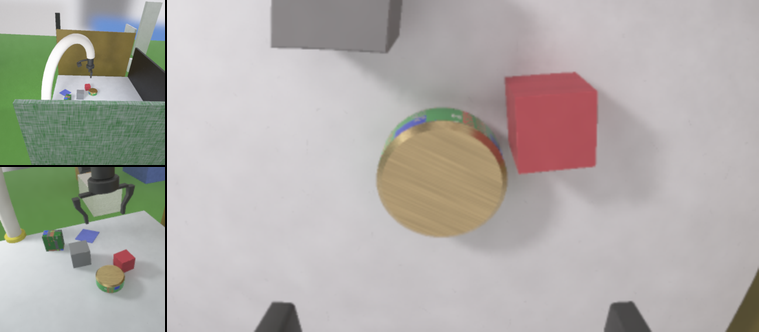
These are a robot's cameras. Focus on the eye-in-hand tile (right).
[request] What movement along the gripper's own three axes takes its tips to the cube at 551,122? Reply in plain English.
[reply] 5.6 cm right, 1.2 cm up and 15.0 cm forward from the fingertips.
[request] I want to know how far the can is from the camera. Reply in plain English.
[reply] I'd say 27.8 cm.
